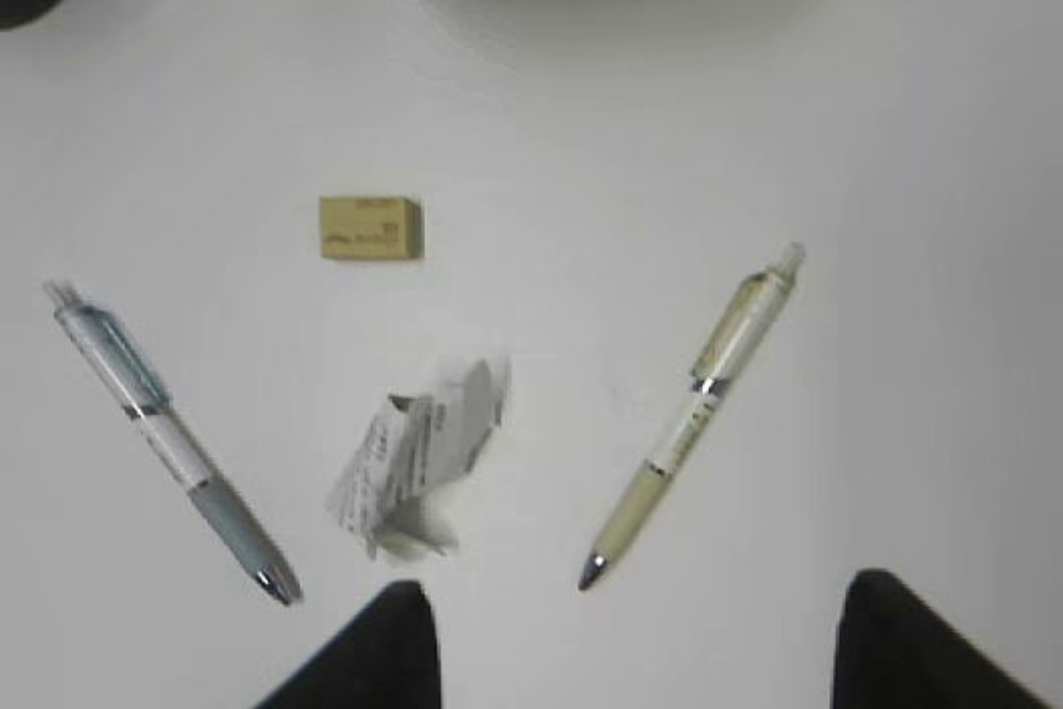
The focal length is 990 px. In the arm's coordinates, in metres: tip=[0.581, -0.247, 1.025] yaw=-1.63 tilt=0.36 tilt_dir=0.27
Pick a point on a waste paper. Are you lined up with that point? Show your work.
Waste paper: at (411, 474)
Spot straight below the gripper: (706, 458)
Gap right in the picture ≈ -0.102 m
Gap up in the picture ≈ -0.003 m
Picture right, in the arm's axes = (cos(yaw), sin(yaw)) = (cos(-1.63), sin(-1.63)) = (-0.059, -0.998)
Picture up, in the arm's axes = (-sin(yaw), cos(yaw)) = (0.998, -0.059)
Move = gap right × picture right + gap up × picture up = -0.102 × (-0.059, -0.998) + (-0.003) × (0.998, -0.059) = (0.003, 0.102) m
Goal = tip + move = (0.581, -0.247) + (0.003, 0.102) = (0.584, -0.145) m
Length of the move = √(0.003² + 0.102²) = 0.102 m
Lined up (within 0.02 m)? 0.102 ≥ 0.02, so no
